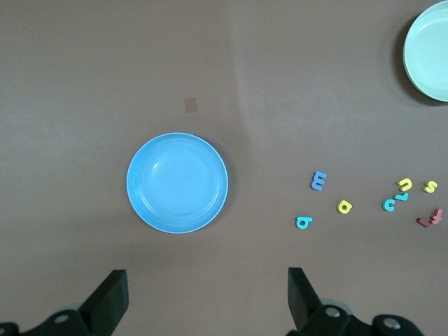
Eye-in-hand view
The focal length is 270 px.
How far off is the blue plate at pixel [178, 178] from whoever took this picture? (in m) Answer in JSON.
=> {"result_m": 0.546}
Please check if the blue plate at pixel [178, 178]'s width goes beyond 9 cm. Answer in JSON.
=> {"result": true}
